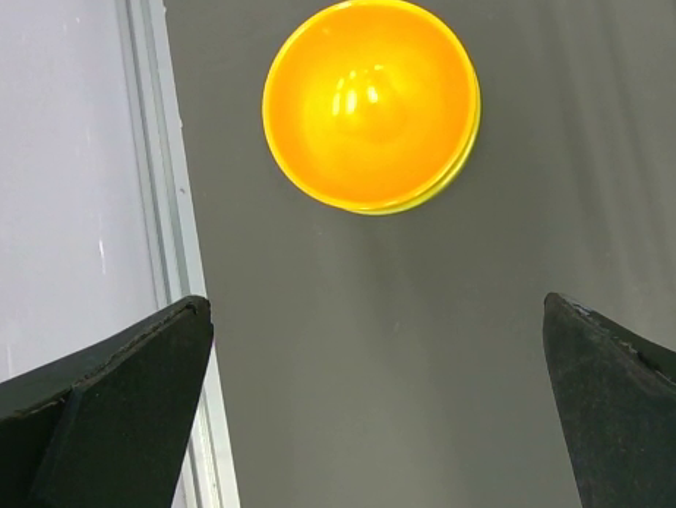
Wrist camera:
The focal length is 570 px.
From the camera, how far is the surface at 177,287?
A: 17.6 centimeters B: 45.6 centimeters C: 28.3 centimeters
B: 45.6 centimeters
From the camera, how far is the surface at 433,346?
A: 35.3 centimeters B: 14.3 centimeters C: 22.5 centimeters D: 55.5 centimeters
A: 35.3 centimeters
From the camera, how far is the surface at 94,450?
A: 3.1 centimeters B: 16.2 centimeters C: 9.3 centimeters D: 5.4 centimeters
C: 9.3 centimeters
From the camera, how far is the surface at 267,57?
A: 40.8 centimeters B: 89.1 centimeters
A: 40.8 centimeters
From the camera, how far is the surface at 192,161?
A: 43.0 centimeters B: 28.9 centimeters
A: 43.0 centimeters
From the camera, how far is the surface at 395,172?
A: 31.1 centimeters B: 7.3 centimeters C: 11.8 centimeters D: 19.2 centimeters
A: 31.1 centimeters
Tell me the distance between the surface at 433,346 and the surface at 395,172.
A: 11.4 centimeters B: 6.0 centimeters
A: 11.4 centimeters
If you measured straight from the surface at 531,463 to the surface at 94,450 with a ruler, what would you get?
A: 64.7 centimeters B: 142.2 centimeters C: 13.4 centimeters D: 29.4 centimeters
D: 29.4 centimeters
